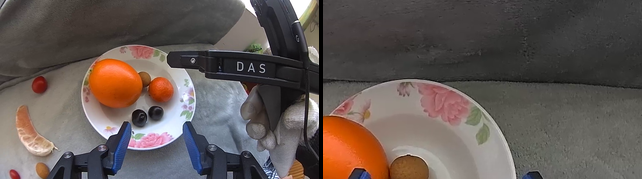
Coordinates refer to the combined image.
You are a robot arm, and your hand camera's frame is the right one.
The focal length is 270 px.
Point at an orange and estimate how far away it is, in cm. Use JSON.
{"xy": [337, 156], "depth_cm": 16.2}
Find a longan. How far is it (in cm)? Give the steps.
Position in the image: (408, 173)
Opposite edges: (390, 178), (426, 163)
Apparent size = √((426 - 390)² + (178 - 163)²) = 39 px
True size ≈ 2.8 cm
Distance = focal length × true size / apparent size = 270 × 2.8 / 39 = 19.4 cm
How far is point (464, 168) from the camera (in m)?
0.189
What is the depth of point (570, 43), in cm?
16.6
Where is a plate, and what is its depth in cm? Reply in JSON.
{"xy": [456, 136], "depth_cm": 19.7}
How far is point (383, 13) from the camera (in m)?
0.178
